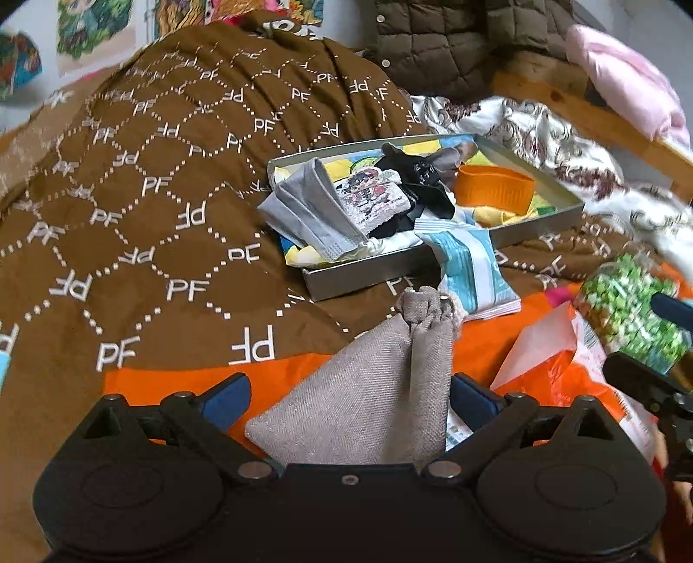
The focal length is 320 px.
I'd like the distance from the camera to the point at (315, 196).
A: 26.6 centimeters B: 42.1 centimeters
A: 26.6 centimeters
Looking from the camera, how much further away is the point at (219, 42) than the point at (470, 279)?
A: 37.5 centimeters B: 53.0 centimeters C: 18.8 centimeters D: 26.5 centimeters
C: 18.8 centimeters
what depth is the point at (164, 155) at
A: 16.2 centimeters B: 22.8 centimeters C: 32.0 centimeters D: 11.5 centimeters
C: 32.0 centimeters
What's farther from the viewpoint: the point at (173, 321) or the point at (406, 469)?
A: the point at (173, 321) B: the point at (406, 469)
A: the point at (173, 321)
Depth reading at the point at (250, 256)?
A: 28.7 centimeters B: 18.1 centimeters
A: 28.7 centimeters
